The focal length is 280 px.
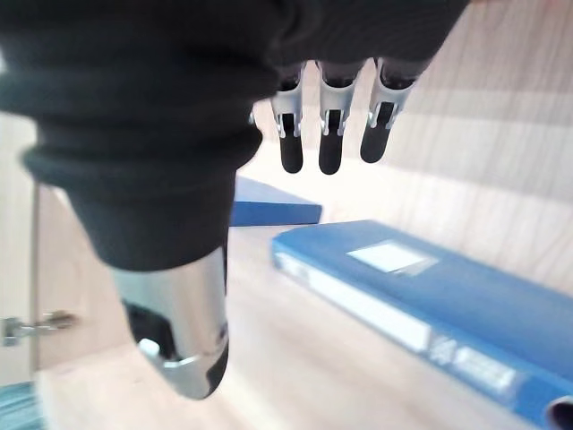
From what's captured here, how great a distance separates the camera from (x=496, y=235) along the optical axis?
0.313m

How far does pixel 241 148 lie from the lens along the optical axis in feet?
0.195

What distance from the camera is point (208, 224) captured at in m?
0.064

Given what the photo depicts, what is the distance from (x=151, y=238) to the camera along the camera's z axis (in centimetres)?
6.0

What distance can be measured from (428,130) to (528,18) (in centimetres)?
13.1

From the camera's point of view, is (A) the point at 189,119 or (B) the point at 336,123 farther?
(B) the point at 336,123

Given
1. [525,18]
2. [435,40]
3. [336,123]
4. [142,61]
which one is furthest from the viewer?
[525,18]

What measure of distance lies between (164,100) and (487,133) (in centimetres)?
37.6

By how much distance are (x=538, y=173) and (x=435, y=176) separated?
9.4cm

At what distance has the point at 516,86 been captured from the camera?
28.9 cm

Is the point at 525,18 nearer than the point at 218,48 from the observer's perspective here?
No

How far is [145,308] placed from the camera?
0.069 meters

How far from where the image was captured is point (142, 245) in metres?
0.060

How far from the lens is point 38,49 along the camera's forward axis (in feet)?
0.133

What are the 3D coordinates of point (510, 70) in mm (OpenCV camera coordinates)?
(246, -165, 290)

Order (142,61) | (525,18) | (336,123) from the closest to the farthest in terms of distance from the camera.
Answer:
(142,61) < (336,123) < (525,18)

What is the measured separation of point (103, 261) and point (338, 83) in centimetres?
12.5

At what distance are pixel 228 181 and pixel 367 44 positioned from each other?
44 mm

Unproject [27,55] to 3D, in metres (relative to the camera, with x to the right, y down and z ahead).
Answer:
(-0.036, -0.026, 0.041)

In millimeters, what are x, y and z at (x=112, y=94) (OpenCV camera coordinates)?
(-25, -21, 44)

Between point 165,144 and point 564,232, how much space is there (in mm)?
381

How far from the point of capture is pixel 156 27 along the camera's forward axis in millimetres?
41
